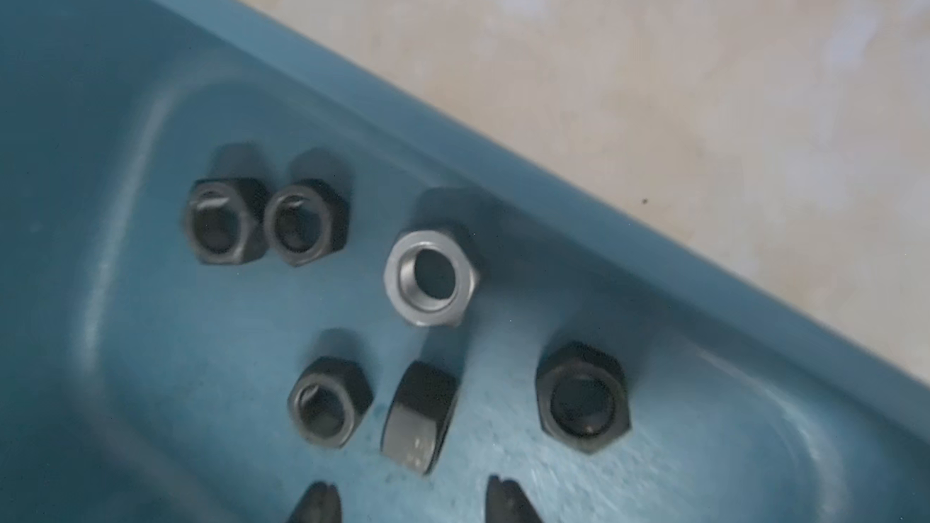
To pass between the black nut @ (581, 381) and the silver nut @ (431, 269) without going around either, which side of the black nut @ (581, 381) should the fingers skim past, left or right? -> left
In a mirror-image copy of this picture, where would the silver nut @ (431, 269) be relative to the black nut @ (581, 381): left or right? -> right
